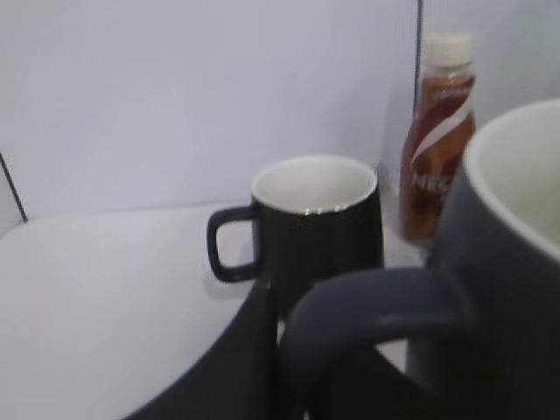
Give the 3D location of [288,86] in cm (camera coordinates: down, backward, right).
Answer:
(-9.7, -38.3, 0.7)

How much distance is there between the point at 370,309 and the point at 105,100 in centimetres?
36.9

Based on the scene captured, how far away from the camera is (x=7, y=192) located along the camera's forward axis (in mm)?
420

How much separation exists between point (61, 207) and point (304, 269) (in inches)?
11.54

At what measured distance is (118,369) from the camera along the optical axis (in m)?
0.252

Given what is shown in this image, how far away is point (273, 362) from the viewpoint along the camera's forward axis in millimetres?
83

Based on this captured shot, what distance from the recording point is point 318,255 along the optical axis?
0.804ft

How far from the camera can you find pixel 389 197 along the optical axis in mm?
418

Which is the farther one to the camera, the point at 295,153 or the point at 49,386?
the point at 295,153

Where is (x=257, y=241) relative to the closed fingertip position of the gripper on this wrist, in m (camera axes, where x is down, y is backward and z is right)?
(-0.006, -0.147, -0.017)

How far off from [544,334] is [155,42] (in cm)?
36.3

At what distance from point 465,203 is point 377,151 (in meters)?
0.346

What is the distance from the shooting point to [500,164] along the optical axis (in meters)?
0.097

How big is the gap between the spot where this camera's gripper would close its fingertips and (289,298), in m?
0.145

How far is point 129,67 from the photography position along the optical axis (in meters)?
0.371

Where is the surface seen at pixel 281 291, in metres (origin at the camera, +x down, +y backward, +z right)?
(0.059, -0.263, 0.001)

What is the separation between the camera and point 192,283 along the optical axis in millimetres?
320

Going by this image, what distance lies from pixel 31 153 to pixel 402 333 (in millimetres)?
422

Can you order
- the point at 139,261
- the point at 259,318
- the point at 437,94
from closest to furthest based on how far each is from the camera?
1. the point at 259,318
2. the point at 437,94
3. the point at 139,261

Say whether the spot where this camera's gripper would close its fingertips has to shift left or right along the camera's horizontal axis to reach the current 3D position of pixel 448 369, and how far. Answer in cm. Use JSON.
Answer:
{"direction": "right", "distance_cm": 2.9}

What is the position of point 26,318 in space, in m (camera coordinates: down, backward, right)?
(0.085, -0.300, -0.175)

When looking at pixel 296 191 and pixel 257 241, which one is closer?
pixel 257 241

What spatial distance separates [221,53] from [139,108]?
89 millimetres

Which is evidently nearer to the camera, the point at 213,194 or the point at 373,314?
the point at 373,314

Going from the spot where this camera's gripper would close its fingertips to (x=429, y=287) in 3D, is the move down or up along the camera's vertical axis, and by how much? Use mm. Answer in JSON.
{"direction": "up", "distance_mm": 19}

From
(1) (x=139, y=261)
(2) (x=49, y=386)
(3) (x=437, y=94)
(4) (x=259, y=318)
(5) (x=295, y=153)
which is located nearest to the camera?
(4) (x=259, y=318)

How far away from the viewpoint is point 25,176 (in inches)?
16.29
